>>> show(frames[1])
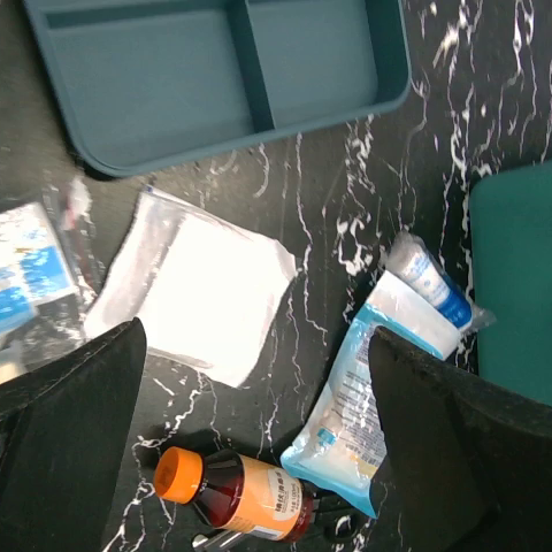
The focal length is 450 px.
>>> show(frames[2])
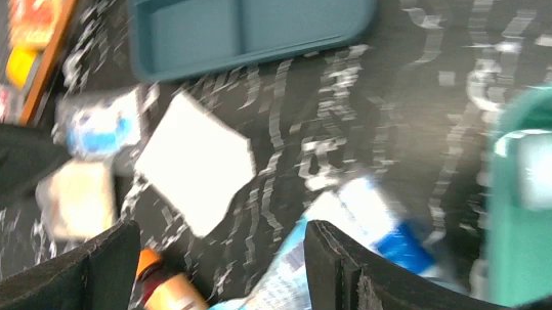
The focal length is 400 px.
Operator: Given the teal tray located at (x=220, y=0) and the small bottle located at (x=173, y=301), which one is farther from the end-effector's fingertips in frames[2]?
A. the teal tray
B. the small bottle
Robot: A. the teal tray
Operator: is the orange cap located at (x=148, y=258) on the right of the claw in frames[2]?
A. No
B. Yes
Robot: A. No
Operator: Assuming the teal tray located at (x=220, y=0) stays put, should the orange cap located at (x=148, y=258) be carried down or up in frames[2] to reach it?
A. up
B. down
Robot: A. up
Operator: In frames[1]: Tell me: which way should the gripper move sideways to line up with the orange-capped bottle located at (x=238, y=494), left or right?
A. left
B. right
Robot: A. left
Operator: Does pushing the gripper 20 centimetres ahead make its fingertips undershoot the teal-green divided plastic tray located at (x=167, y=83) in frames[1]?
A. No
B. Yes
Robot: A. No
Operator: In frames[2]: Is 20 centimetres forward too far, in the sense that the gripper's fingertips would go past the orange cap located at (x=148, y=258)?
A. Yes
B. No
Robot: A. Yes
